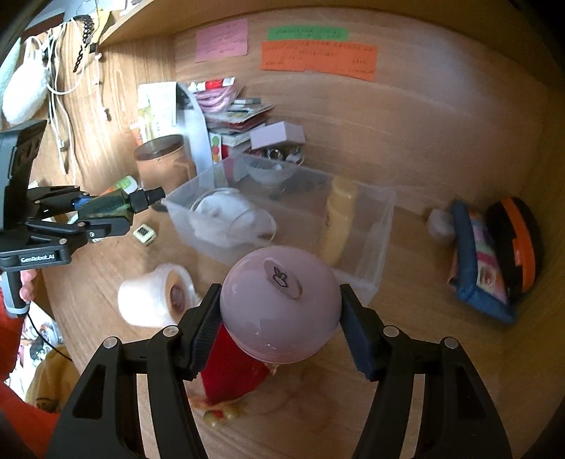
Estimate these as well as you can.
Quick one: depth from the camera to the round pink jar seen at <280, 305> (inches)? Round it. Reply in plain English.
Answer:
It's roughly 4 inches from the lens.
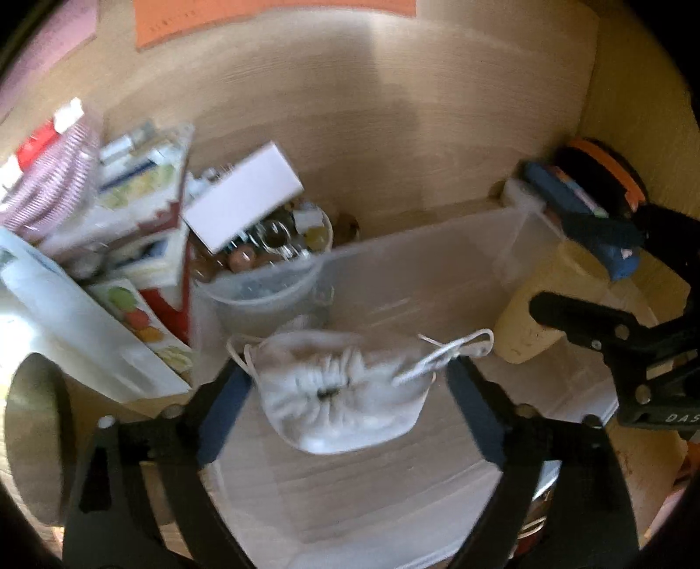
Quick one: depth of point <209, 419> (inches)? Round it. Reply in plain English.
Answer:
It's roughly 3 inches from the lens.
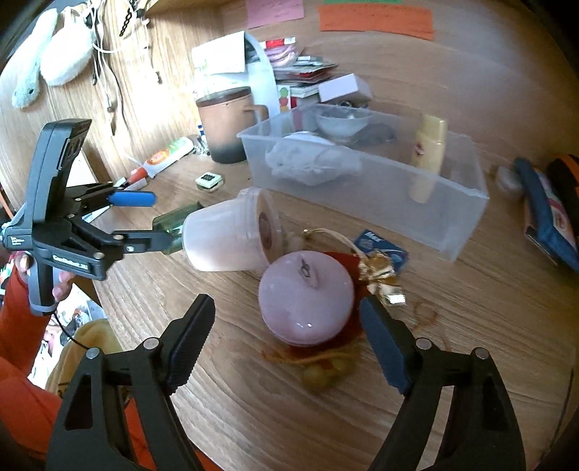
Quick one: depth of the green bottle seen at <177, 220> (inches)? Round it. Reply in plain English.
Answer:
It's roughly 7 inches from the lens.
